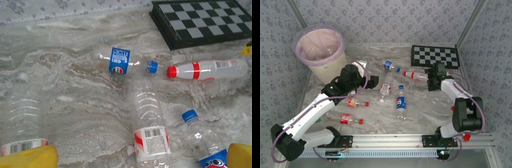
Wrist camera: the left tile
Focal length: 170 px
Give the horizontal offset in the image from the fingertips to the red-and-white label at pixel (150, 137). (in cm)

1.6 centimetres right

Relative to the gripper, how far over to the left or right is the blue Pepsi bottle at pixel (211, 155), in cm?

12.7 centimetres right

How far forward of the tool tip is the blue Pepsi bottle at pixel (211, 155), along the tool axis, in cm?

15.8 centimetres

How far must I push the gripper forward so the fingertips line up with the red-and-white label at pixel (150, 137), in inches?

6.3 inches

